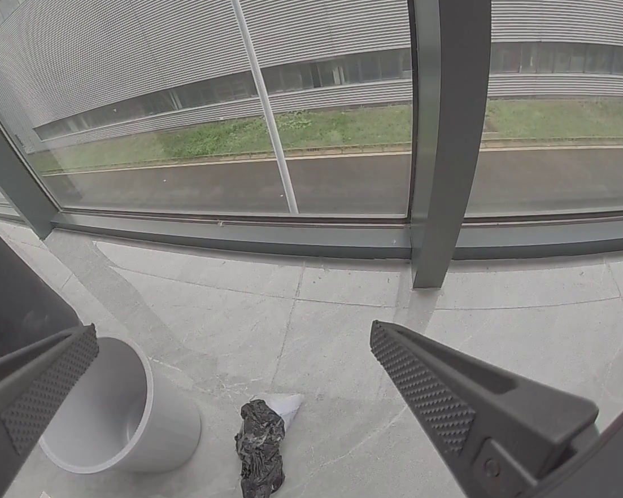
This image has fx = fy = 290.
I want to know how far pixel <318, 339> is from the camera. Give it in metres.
0.641 metres.
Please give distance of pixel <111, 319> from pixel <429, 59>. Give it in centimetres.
93.2 centimetres.
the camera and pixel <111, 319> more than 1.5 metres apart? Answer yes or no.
No.
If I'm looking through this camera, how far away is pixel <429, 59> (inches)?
14.4 inches.
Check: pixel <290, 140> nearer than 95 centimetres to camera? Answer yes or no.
Yes.
